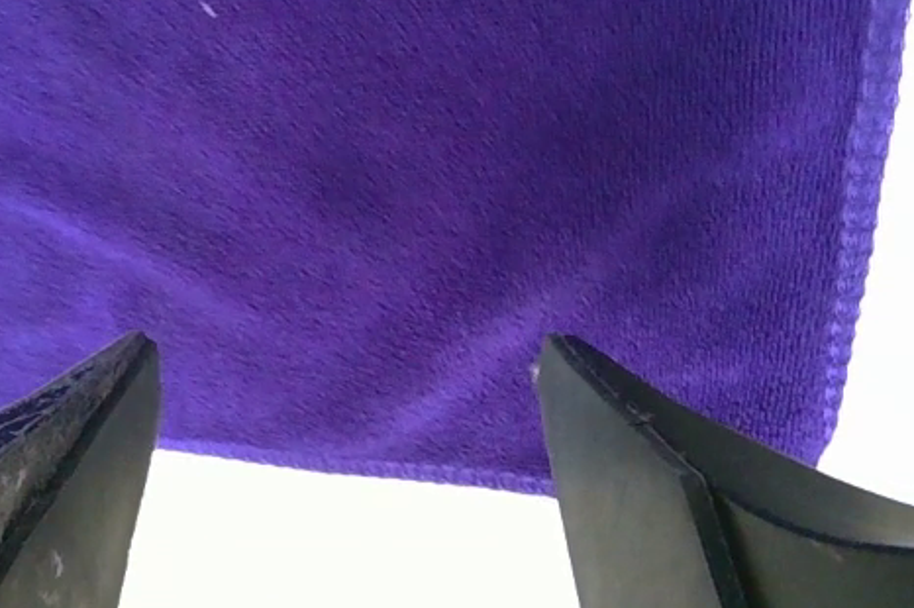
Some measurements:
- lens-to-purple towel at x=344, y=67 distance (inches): 6.1
